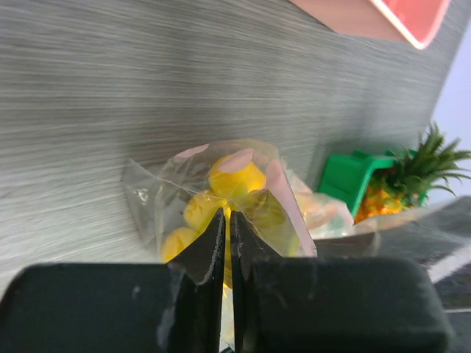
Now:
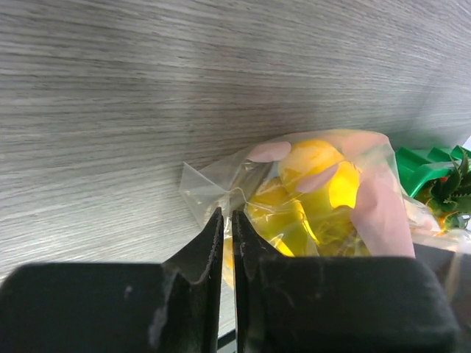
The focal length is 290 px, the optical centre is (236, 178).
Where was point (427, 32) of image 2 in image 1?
[347, 63]
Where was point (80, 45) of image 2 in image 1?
[123, 90]
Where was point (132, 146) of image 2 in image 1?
[153, 152]
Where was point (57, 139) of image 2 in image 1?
[109, 147]
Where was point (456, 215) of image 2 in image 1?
[408, 196]
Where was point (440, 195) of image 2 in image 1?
[392, 182]
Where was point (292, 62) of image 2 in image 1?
[251, 91]
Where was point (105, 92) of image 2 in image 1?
[136, 116]
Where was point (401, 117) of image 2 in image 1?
[348, 127]
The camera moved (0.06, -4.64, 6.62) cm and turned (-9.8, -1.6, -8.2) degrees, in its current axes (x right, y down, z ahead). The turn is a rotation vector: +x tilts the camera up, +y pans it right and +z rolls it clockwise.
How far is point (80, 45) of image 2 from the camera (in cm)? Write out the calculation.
In image 1: (123, 90)
Lens distortion: small
With the camera's turn undone = (123, 90) rotated by (9.8, 1.6, 8.2) degrees = (142, 17)
Shift in x = 142 − 80 = 62 px
Pixels from centre = 142 − 236 = -94 px
Depth = (focal length × move right − pixels from centre × move ahead) / shift = (290 × 0.06 − (-94) × 6.62) / 62 = (17.4 − (-622.28)) / 62 = 639.68 / 62 = 10.3 cm
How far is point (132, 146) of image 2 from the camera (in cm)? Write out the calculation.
In image 1: (153, 152)
Lens distortion: small
With the camera's turn undone = (153, 152) rotated by (9.8, 1.6, 8.2) degrees = (167, 90)
Shift in y = 90 − 146 = -56 px
Pixels from centre = 90 − 178 = -88 px
Depth = (focal length × move down − pixels from centre × move ahead) / shift = (290 × (-4.64) − (-88) × 6.62) / (-56) = (-1345.6 − (-582.56)) / (-56) = -763.04 / (-56) = 13.6 cm
